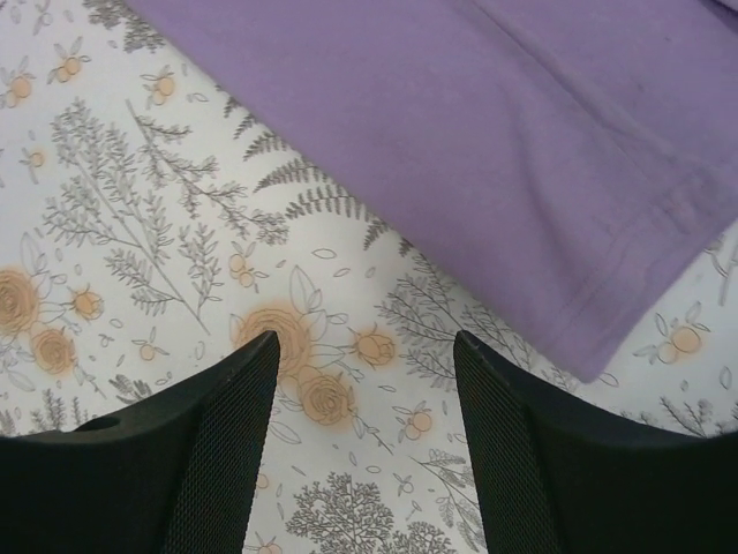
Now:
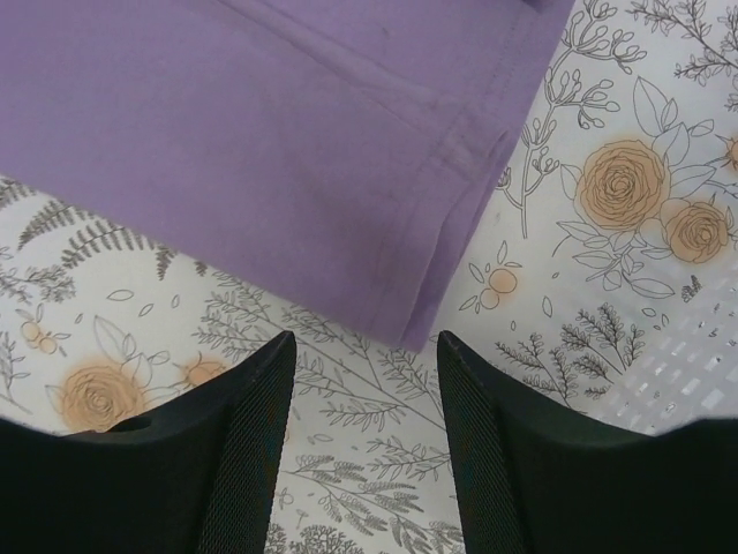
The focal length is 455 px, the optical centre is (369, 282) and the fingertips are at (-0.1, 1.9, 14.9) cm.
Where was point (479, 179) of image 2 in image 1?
[695, 237]
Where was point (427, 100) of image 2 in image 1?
[667, 154]
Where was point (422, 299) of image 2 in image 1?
[609, 335]
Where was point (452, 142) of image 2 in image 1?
[680, 197]
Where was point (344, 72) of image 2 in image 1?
[595, 112]
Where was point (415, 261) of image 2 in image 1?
[617, 295]
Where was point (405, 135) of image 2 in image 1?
[635, 180]
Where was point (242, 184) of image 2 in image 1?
[469, 184]
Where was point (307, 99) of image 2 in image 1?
[554, 127]
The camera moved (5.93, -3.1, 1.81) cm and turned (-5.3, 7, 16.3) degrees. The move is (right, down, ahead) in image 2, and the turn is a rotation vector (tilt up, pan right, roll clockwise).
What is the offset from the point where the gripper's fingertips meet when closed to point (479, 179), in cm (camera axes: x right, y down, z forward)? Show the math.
Same point in image 1: (695, 237)
Lens distortion: small
Corrected for the turn = (695, 237) rotated by (5.3, -7, -16.3) degrees = (594, 121)
Parallax in x = 594 - 479 = 115 px
Pixels from centre = 594 - 369 = 225 px
Depth = (focal length · move right - pixels from centre · move ahead) / parallax = (455 · 5.93 - 225 · 1.81) / 115 = (2698.15 - 407.25) / 115 = 2290.9 / 115 = 19.9 cm
Right of the camera = (x - centre x) · depth / focal length = (479 - 369) · 19.9 / 455 = 4.8 cm
Down from the camera = (y - centre y) · depth / focal length = (179 - 282) · 19.9 / 455 = -4.5 cm
From the fingertips = (right, down, depth) - fingertips = (4.8, -4.5, 19.9) - (-0.1, 1.9, 14.9) = (4.9, -6.4, 5.0) cm
Between the fingers? no
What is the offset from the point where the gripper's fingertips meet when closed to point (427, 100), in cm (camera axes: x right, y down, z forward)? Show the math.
Same point in image 1: (667, 154)
Lens distortion: small
Corrected for the turn = (667, 154) rotated by (5.3, -7, -16.3) degrees = (552, 48)
Parallax in x = 552 - 427 = 125 px
Pixels from centre = 552 - 369 = 183 px
Depth = (focal length · move right - pixels from centre · move ahead) / parallax = (455 · 5.93 - 183 · 1.81) / 125 = (2698.15 - 331.23) / 125 = 2366.92 / 125 = 18.9 cm
Right of the camera = (x - centre x) · depth / focal length = (427 - 369) · 18.9 / 455 = 2.4 cm
Down from the camera = (y - centre y) · depth / focal length = (100 - 282) · 18.9 / 455 = -7.6 cm
From the fingertips = (right, down, depth) - fingertips = (2.4, -7.6, 18.9) - (-0.1, 1.9, 14.9) = (2.5, -9.5, 4.0) cm
Between the fingers? no
